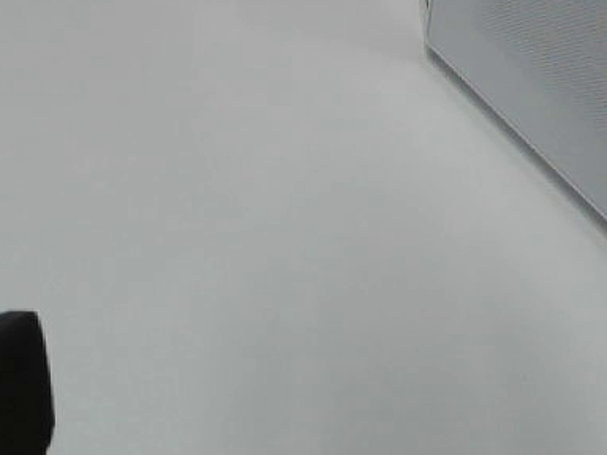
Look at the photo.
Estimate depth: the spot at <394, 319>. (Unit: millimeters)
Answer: 394 mm.
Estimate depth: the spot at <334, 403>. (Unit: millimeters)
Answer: 366 mm.
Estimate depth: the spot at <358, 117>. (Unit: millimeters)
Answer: 485 mm.
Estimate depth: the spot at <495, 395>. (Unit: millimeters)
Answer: 368 mm.
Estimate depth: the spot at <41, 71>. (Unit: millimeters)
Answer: 516 mm.
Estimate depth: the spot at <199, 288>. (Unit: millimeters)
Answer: 408 mm.
